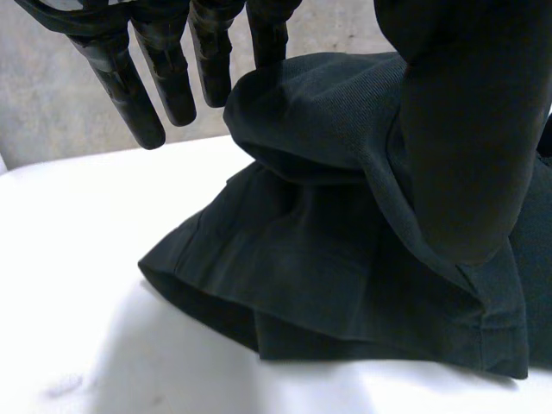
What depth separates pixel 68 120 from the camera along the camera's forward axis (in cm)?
63.5

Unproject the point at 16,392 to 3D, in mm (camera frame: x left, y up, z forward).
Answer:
(139, -98, 180)

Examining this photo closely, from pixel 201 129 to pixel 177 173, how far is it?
9.25 inches

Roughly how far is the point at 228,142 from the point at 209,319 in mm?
484

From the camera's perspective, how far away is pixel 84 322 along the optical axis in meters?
0.222

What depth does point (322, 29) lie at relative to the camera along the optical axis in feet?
2.223

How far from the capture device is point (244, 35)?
0.647m

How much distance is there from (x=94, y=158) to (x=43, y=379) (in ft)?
1.753

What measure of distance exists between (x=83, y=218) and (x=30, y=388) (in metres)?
0.217

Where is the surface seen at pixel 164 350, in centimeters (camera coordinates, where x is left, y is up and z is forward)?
(6.7, -8.3, 19.9)

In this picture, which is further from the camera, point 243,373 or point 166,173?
point 166,173

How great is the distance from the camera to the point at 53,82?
0.604 m

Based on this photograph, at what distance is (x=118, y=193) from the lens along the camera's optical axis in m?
0.429

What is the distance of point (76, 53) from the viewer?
1.950 ft

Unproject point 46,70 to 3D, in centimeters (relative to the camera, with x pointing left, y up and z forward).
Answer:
(40.9, 24.8, 59.4)

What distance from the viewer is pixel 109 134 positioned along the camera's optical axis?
66.2 centimetres

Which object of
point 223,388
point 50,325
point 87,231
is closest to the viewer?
point 223,388

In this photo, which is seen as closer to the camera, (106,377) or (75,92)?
(106,377)

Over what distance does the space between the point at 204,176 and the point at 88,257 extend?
0.696ft

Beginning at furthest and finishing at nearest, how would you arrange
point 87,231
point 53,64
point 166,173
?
point 53,64 → point 166,173 → point 87,231

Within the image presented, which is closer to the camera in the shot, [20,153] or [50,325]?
[50,325]

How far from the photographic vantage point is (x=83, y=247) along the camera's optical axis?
1.009 feet

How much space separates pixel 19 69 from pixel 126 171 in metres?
0.288
